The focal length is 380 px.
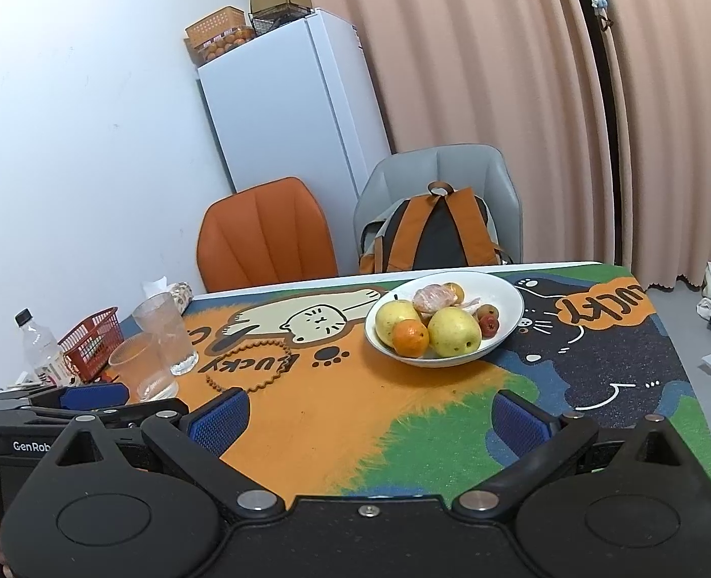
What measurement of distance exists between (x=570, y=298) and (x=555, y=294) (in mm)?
25

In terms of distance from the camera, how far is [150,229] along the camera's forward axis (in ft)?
3.434

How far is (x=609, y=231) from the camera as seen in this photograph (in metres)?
1.391

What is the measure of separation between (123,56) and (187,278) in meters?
0.805

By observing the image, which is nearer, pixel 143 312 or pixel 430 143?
pixel 143 312

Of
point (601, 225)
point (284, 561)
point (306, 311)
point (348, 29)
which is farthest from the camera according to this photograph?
point (601, 225)

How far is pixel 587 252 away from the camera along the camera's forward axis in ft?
4.867

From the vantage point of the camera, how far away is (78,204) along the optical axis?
801 mm

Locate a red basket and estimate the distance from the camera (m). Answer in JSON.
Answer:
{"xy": [92, 344], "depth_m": 0.656}

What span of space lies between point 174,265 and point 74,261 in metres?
0.378

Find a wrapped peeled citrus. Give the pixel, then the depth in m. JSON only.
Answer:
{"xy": [435, 298], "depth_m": 0.452}

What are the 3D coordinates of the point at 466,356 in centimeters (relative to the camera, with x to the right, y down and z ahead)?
(11.6, 7.1, 38.0)

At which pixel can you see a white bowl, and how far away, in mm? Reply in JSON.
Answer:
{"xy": [510, 291], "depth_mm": 466}

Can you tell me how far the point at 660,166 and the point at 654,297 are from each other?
647 mm

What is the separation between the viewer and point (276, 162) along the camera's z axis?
50.66 inches

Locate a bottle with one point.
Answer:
[37,346]

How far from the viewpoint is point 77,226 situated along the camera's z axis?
79.7cm

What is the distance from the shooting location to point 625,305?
41.7cm

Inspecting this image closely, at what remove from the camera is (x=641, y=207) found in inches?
50.52

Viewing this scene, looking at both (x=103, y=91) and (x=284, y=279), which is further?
(x=284, y=279)

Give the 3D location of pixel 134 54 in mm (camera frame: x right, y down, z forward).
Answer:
(-744, -787, 922)
